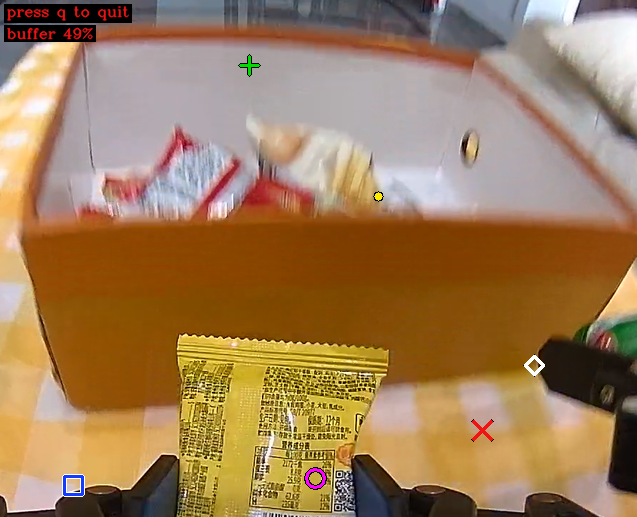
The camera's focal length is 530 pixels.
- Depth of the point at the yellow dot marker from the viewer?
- roughly 32.7 cm
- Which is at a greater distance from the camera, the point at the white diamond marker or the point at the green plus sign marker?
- the point at the green plus sign marker
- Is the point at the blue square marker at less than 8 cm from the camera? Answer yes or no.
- no
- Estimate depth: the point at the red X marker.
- roughly 26.8 cm
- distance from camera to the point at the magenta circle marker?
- roughly 13.7 cm
